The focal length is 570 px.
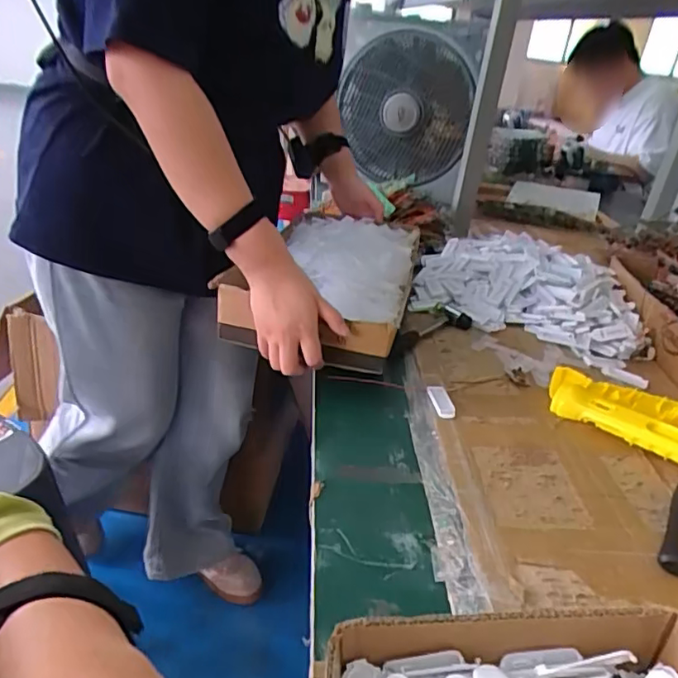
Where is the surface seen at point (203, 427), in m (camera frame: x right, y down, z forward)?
(-0.243, 0.160, 1.027)

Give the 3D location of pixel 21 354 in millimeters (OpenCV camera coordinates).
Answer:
(-710, 34, 1279)

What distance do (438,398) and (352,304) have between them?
167mm

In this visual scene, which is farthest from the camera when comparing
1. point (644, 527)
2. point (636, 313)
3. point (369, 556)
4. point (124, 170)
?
point (636, 313)

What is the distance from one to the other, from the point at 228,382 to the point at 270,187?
0.35 meters

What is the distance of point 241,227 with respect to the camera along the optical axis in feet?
1.98

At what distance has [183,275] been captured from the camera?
0.85 metres

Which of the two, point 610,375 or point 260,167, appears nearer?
point 610,375

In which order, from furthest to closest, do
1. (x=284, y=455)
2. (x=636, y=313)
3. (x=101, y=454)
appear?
(x=284, y=455)
(x=101, y=454)
(x=636, y=313)

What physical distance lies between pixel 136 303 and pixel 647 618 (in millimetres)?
713

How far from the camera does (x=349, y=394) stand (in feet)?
2.24

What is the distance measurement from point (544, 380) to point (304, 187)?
1804 mm

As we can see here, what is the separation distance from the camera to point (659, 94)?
215.2 centimetres

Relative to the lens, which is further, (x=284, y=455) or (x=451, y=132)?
(x=284, y=455)

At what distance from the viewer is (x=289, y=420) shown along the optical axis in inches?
55.93

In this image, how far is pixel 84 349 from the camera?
0.88 m

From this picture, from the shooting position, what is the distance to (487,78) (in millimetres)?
1223

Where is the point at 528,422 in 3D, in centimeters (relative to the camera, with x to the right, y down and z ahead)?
(22.0, 9.7, 66.2)

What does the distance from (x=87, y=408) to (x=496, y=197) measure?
123.6cm

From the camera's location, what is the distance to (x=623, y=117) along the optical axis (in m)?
2.26

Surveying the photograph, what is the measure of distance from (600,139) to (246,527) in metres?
2.04

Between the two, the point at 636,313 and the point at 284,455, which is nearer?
the point at 636,313

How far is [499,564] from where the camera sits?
46.8 centimetres
